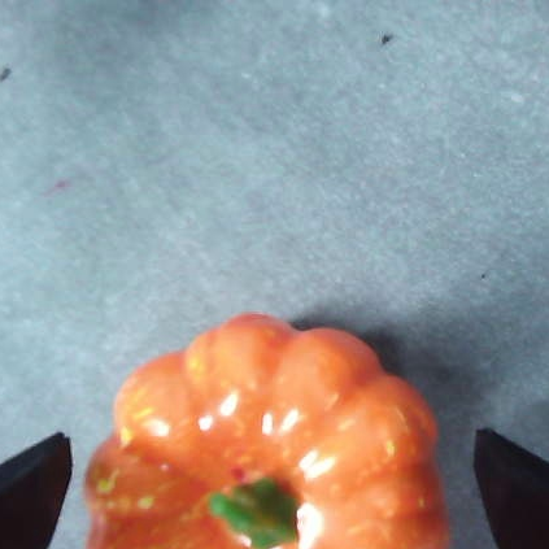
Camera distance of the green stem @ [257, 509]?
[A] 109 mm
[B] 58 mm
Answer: A
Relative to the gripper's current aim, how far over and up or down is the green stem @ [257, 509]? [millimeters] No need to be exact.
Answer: left by 4 mm; down by 2 mm
